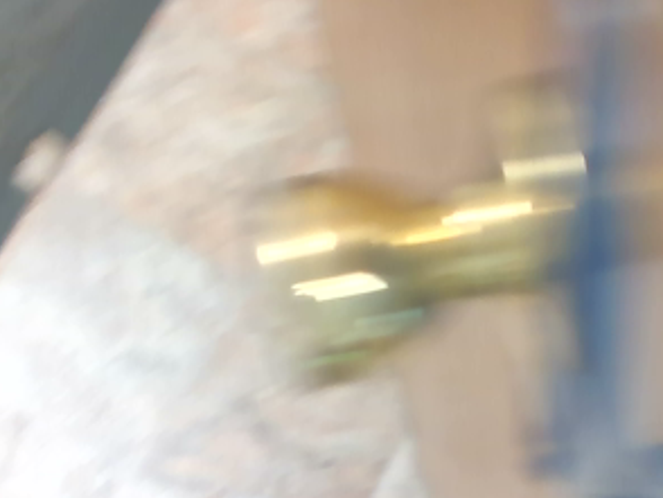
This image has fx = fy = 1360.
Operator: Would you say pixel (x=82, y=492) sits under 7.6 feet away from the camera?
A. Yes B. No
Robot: A
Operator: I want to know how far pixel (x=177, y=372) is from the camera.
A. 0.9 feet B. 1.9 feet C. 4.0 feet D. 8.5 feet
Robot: C
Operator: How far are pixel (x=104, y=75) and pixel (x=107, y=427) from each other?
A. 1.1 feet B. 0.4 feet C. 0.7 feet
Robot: A
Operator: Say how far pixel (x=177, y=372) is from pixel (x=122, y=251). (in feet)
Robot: 0.4 feet
